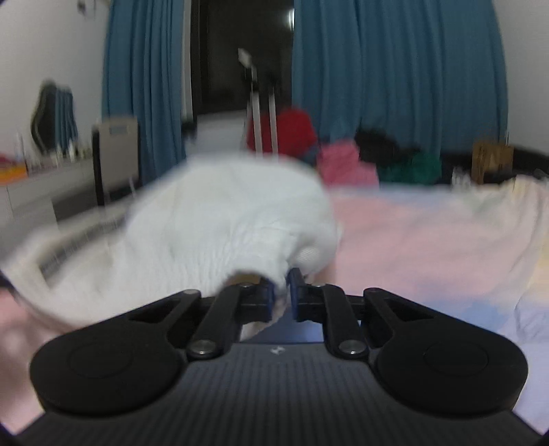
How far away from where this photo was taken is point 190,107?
175.5 centimetres

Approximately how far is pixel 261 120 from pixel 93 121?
4.979 ft

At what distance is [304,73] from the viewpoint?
1448 mm

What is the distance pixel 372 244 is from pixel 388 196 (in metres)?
0.215

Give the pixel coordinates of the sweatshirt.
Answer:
[213,220]

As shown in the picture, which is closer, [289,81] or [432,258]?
[432,258]

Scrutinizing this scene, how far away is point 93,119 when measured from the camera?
1.607 meters

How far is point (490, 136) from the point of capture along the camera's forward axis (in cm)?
133.1

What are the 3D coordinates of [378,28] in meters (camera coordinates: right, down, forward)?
(0.648, -1.241, 1.263)

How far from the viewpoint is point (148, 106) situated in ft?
5.442

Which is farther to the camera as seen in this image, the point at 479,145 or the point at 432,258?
the point at 479,145

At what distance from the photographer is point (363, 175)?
119.0 cm

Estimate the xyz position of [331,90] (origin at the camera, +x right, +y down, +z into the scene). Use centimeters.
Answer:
(32.5, -79.9, 145.8)

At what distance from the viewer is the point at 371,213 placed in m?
0.452

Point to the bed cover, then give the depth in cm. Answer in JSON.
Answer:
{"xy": [429, 247], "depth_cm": 33.4}

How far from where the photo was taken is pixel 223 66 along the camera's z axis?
1.641m

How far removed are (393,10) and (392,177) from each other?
121.5 cm

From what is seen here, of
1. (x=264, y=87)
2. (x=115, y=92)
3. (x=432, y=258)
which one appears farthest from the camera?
(x=115, y=92)

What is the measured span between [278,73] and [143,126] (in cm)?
109.3
